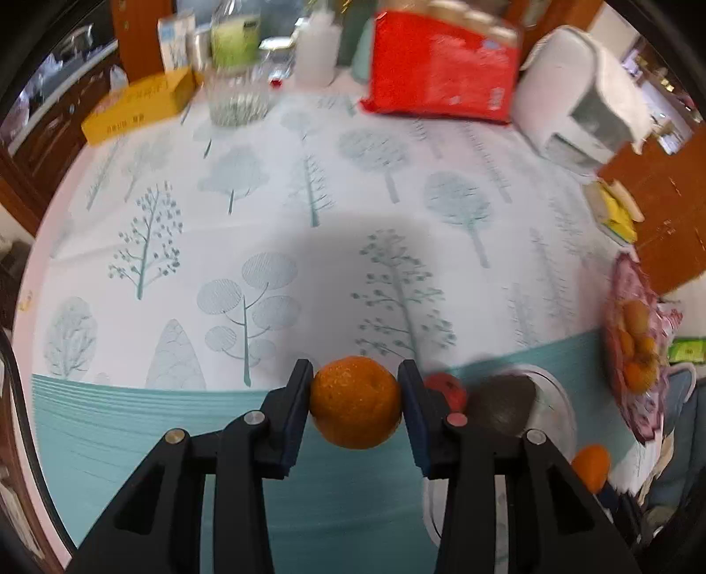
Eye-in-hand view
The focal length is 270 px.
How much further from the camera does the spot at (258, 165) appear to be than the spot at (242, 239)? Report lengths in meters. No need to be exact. Approximately 0.03 m
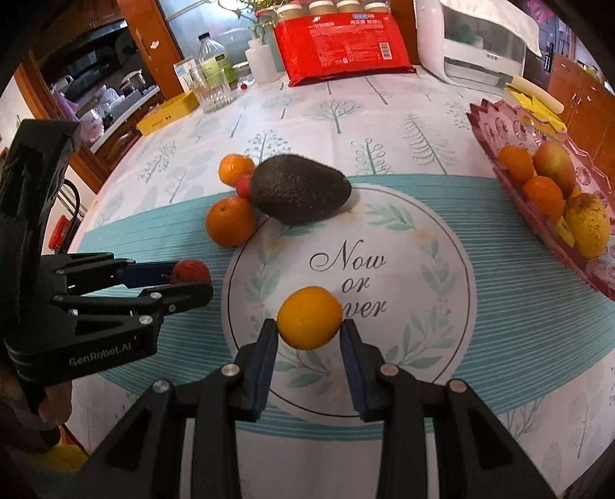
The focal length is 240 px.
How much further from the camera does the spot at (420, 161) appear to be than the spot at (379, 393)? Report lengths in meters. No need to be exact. Approximately 0.15 m
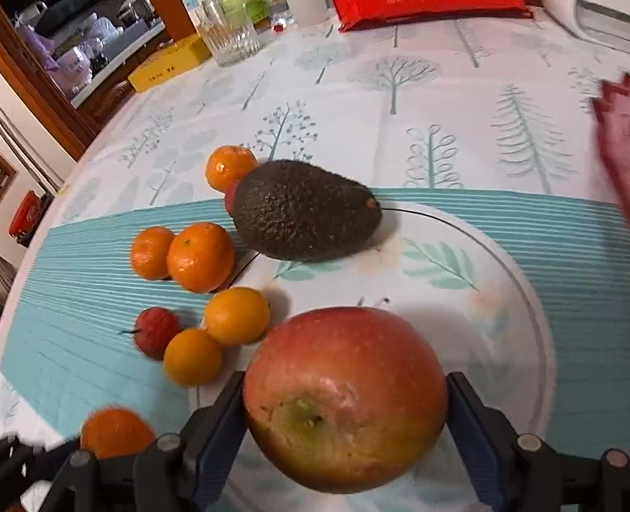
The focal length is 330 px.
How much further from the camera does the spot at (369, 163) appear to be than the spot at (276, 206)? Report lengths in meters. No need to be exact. Approximately 0.07 m
